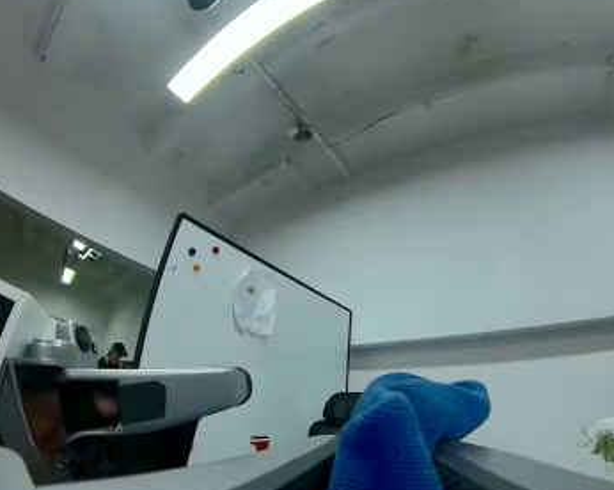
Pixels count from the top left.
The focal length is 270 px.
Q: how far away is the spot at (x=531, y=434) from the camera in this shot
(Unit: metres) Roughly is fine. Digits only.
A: 0.7
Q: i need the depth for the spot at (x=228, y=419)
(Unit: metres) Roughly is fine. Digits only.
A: 0.9
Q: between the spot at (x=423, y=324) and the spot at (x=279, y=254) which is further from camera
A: spot at (x=279, y=254)
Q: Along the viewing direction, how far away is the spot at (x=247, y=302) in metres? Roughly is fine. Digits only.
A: 1.1
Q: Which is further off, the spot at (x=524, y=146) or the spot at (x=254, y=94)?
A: spot at (x=254, y=94)
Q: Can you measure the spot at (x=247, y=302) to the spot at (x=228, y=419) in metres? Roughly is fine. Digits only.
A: 0.4
